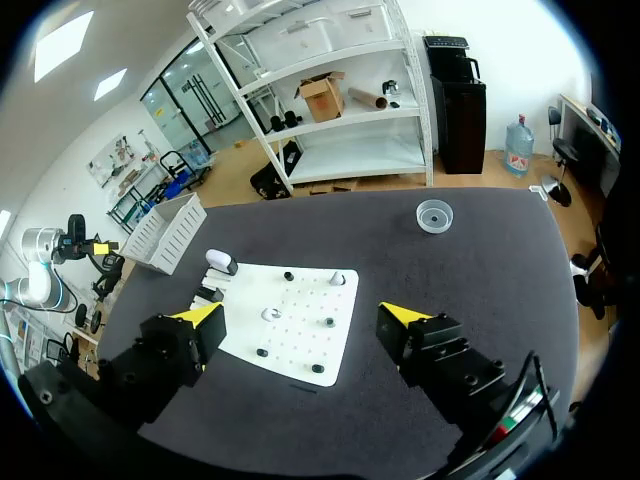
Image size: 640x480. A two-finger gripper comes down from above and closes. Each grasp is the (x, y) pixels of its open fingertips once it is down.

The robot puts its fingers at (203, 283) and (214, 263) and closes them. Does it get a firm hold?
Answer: No

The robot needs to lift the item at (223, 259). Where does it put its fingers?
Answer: [[219, 274], [229, 254]]

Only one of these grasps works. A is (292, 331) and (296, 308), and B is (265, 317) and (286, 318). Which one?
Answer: B

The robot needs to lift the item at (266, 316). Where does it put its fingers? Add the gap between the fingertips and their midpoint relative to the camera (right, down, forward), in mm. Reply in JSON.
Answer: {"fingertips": [[272, 333], [279, 302]], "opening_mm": 48, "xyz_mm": [-43, 115, 271]}

